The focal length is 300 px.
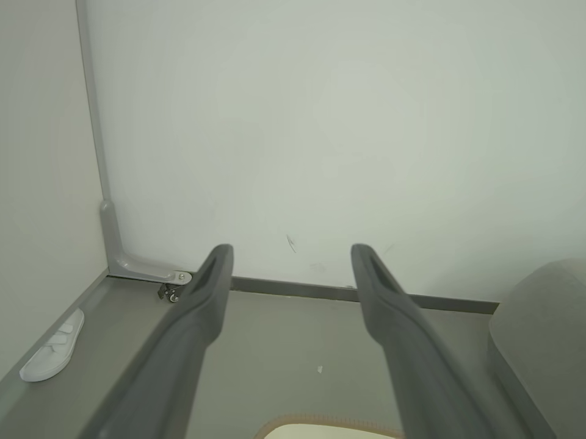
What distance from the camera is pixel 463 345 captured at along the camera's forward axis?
29.30 inches

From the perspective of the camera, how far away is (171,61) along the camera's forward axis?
561mm

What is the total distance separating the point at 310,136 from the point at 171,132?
0.959 feet

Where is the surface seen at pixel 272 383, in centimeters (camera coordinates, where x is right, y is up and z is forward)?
(-4.0, -32.8, 60.2)

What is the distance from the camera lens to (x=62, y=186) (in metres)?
0.535

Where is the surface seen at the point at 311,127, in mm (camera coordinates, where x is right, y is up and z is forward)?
(38, 193, 619)

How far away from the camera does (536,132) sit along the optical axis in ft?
2.011

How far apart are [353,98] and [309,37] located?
0.140m

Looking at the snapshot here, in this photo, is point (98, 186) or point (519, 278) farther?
point (519, 278)

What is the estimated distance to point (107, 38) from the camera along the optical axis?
21.29 inches

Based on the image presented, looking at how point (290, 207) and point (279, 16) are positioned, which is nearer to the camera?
point (279, 16)

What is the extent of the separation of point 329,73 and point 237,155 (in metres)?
0.252

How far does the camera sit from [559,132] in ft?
2.001

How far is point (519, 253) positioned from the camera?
768mm

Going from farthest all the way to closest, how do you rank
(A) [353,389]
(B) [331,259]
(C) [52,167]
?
(B) [331,259]
(A) [353,389]
(C) [52,167]

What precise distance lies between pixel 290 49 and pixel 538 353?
723mm

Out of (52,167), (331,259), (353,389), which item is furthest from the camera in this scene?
(331,259)

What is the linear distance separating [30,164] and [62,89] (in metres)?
0.144

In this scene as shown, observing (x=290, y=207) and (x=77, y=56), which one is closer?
(x=77, y=56)

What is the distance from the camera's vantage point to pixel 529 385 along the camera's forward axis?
530 millimetres

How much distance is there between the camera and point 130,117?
0.610 m

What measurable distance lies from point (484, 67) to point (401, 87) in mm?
165

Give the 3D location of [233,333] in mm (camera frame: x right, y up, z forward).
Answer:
(-135, -260, 693)
